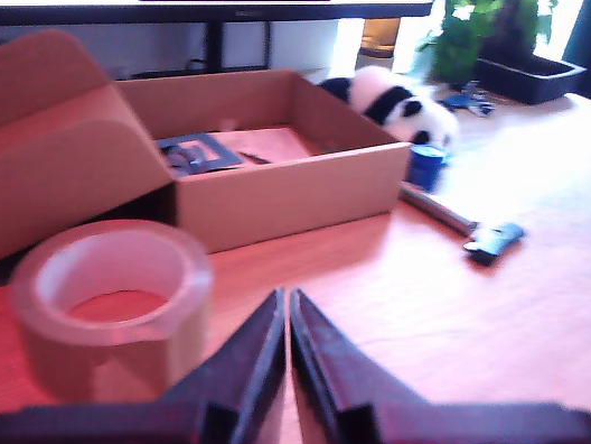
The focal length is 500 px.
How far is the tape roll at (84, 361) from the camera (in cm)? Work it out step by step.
Actual size ≈ 9.5 cm
Edge pixels: (12, 310), (206, 310)
Apparent size = 206 - 12 = 194 px
Depth = focal length · actual size / apparent size = 500 · 9.5 / 194 = 24.5 cm
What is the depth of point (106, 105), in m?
0.437
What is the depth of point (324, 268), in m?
0.379
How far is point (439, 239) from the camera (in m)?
0.426
